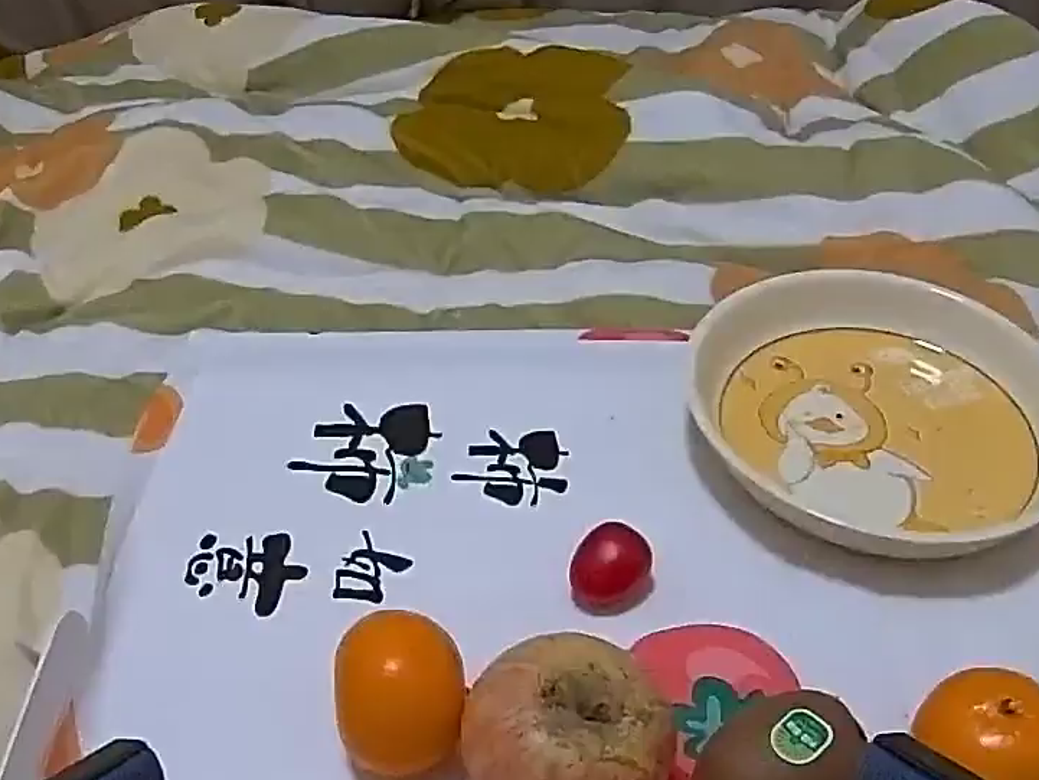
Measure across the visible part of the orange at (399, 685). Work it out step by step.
Actual size: about 5.8 cm
Edge pixels: (399, 610), (399, 777)
Size in pixels = 777 - 610 = 167 px
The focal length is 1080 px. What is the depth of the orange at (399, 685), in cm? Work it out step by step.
Depth = focal length * actual size / size in pixels = 1080 * 5.8 / 167 = 37.5 cm
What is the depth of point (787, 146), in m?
1.00
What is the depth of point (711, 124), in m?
1.01
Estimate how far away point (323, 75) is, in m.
1.22
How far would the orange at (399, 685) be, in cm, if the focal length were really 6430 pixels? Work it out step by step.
Depth = focal length * actual size / size in pixels = 6430 * 5.8 / 167 = 223.3 cm
